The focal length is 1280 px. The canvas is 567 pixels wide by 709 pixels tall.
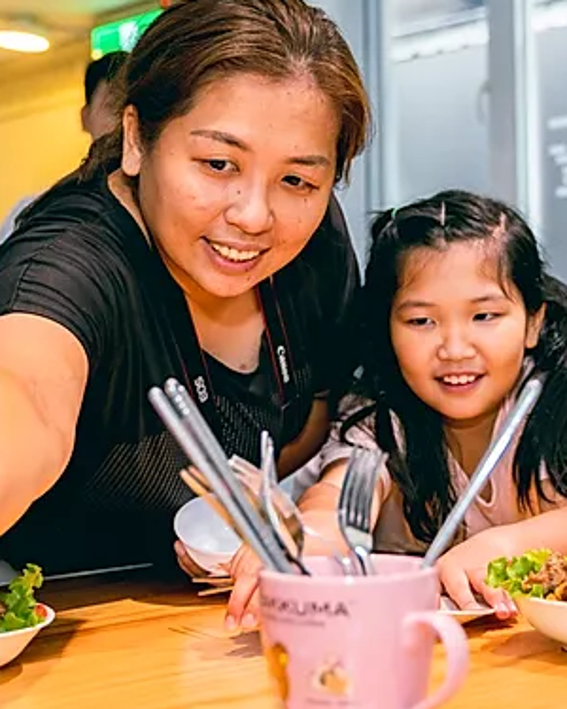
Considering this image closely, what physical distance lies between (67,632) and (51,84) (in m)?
4.38

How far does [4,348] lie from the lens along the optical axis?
1018mm

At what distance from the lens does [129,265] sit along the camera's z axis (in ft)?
4.13

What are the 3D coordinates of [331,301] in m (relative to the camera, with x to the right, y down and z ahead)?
(0.06, -0.06, 1.53)

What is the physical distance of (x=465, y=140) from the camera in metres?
3.76

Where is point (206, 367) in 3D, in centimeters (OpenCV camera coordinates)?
(-8, 1, 134)

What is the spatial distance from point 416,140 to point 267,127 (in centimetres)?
278

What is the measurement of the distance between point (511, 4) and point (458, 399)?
88.2 inches

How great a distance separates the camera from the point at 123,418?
4.24 feet

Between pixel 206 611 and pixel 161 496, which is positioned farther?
pixel 161 496

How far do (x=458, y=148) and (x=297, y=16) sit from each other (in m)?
2.55

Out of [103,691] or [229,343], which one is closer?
[103,691]

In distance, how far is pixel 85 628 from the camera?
107 centimetres

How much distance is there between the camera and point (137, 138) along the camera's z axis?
1.32 metres

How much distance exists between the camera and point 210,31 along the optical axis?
4.14ft

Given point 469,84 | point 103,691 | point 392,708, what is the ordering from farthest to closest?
point 469,84
point 103,691
point 392,708

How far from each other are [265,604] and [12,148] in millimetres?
5088

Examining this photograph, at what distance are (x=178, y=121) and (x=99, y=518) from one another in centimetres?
43

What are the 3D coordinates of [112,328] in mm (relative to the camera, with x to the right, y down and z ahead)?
(-162, -25, 1210)

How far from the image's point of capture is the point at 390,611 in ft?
2.00

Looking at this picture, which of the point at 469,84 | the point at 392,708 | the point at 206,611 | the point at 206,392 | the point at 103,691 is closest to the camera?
the point at 392,708

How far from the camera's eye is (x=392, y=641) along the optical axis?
0.61m
